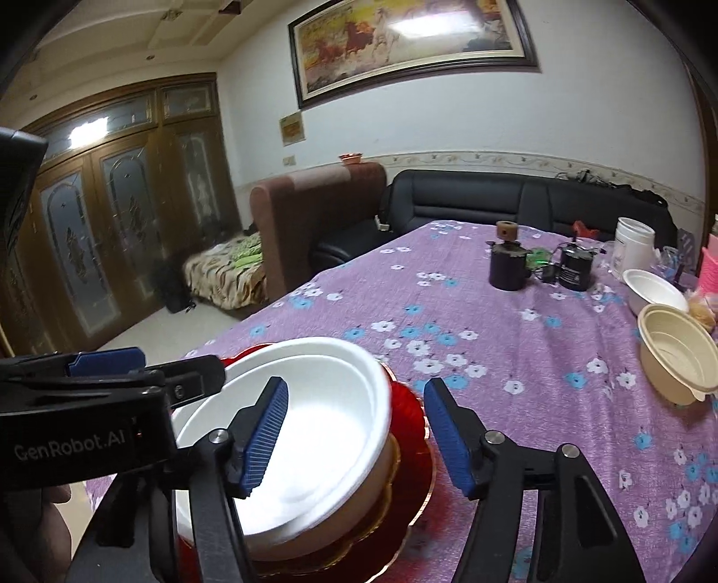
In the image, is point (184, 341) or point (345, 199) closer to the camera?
point (345, 199)

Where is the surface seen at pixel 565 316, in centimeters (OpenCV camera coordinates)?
(26.1, 0.8, 26.7)

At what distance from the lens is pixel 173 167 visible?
2.192 m

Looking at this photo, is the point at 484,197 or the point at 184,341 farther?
the point at 184,341

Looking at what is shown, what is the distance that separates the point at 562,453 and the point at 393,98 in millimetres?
2039

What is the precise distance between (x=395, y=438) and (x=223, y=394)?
12.5 centimetres

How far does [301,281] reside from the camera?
1469mm

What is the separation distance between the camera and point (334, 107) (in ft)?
5.647

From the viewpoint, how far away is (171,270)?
232.3 centimetres

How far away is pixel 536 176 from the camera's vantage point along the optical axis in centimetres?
116.5

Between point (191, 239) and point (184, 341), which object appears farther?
point (191, 239)

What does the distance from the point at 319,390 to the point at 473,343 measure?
173 mm

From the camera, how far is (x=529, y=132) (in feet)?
3.565

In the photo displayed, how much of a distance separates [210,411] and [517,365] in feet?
0.864

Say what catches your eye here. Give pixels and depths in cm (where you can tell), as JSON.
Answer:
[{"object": "red scalloped plate", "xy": [409, 431], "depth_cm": 14.5}, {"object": "white foam bowl", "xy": [323, 404], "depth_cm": 16.8}, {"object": "cream bowl", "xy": [678, 359]}]

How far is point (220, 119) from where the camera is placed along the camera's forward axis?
2412mm

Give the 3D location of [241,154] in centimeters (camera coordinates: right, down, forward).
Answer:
(-131.5, -179.4, 263.4)

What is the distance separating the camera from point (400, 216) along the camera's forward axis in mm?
1553
